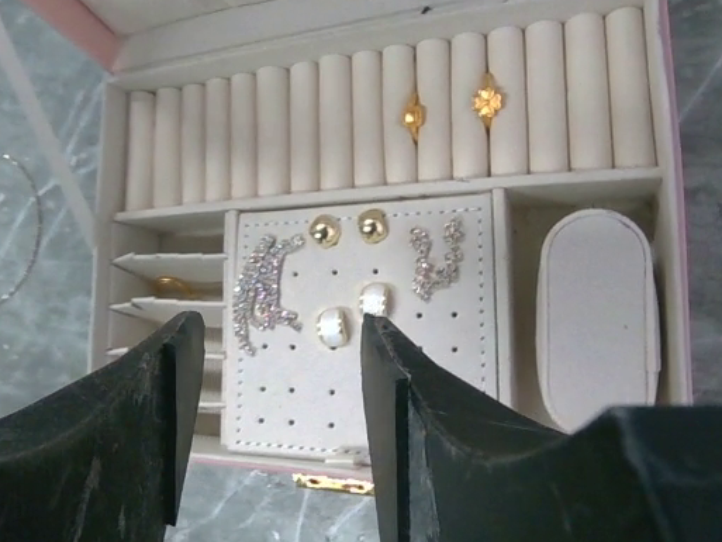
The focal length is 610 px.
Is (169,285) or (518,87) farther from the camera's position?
(169,285)

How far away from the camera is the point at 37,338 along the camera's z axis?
376 mm

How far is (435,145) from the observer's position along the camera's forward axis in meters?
0.232

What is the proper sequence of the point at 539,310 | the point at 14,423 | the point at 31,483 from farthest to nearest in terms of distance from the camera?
the point at 539,310 → the point at 14,423 → the point at 31,483

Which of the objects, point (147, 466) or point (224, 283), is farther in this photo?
point (224, 283)

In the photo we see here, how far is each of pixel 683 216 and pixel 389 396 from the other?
0.447 ft

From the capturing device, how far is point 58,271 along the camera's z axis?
37.4 centimetres

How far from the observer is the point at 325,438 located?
0.740ft

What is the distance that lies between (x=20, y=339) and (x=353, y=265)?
270 millimetres

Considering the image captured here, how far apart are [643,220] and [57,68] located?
36.6 centimetres

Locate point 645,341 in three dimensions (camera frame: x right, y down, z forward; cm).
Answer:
(8.4, 2.1, 19.1)

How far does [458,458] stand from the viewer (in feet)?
0.206

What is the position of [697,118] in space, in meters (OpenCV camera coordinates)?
(0.142, -0.065, 0.269)

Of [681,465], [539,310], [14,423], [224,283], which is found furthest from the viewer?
[224,283]

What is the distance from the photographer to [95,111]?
1.234 ft

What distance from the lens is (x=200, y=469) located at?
33.0 centimetres

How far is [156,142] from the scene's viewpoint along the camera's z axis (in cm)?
27.3

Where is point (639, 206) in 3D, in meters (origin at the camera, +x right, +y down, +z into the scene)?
(0.097, -0.023, 0.223)

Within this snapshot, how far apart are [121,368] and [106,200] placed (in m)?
0.182

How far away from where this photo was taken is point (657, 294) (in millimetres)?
199

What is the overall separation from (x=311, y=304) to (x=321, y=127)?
73 millimetres

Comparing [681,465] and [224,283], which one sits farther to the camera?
[224,283]

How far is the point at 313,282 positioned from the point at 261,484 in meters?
0.140
